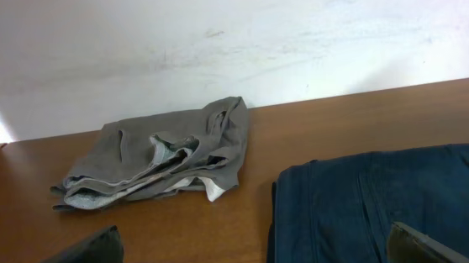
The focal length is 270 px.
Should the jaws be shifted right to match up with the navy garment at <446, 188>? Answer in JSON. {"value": true}
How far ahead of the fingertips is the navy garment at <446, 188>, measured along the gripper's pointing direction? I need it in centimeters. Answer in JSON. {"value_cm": 18.7}
